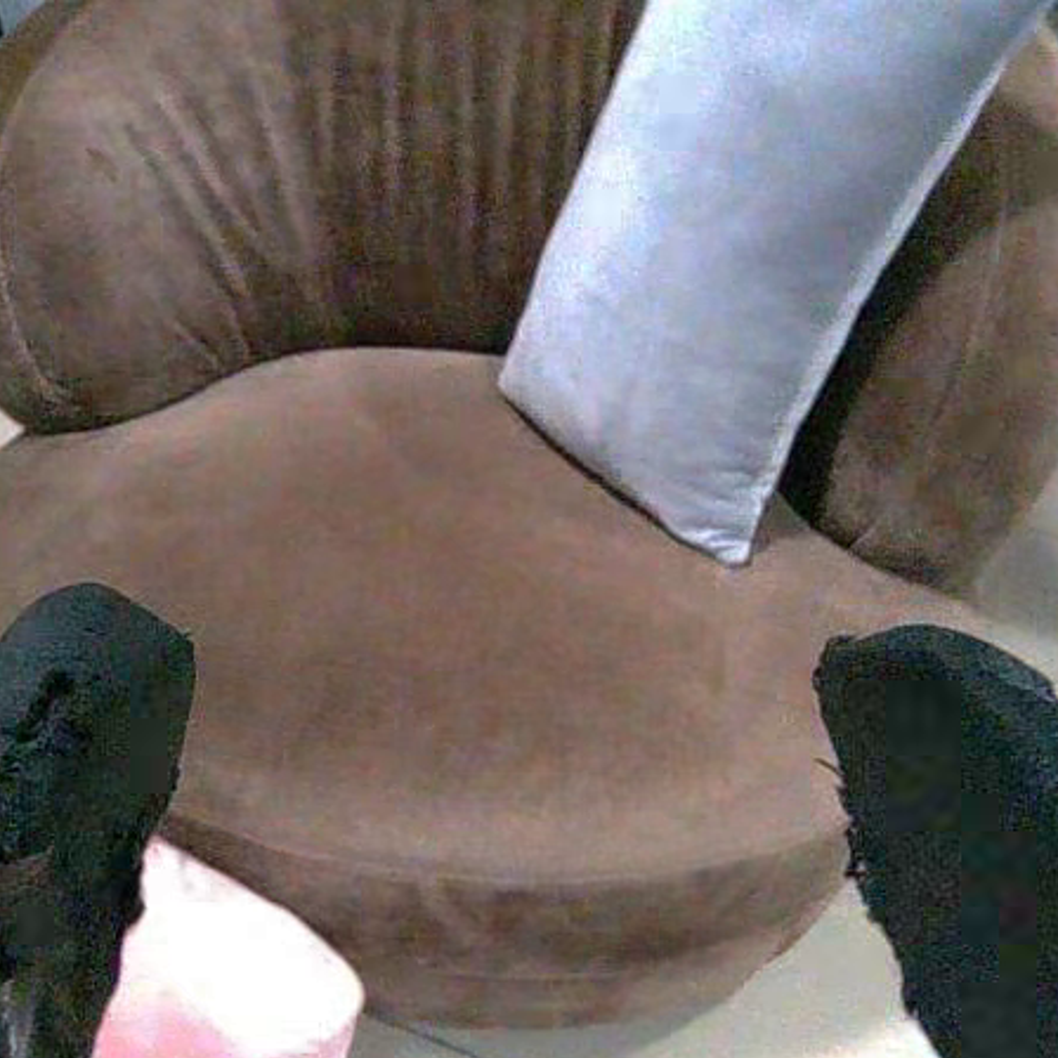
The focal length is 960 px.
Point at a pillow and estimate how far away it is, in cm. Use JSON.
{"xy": [771, 142], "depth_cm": 54.6}
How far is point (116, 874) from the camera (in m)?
0.079
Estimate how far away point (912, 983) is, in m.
0.088
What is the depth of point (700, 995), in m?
0.727
